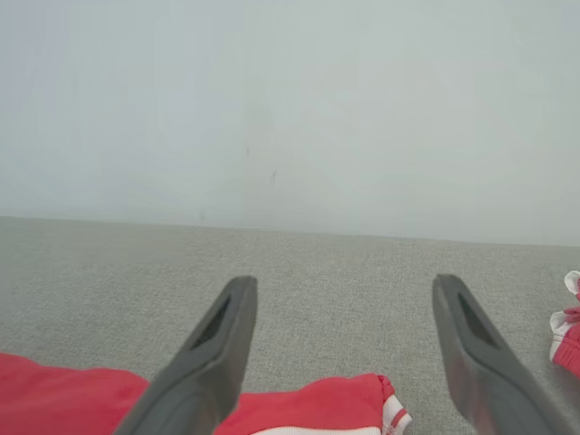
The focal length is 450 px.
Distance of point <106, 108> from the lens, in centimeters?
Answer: 65.2 cm
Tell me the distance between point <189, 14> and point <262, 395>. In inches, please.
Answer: 18.8 in
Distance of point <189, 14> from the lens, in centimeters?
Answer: 56.6 cm
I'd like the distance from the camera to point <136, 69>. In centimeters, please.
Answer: 61.6 cm
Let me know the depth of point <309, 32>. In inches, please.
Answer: 21.1 in
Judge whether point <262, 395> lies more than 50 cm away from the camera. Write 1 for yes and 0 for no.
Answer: 0
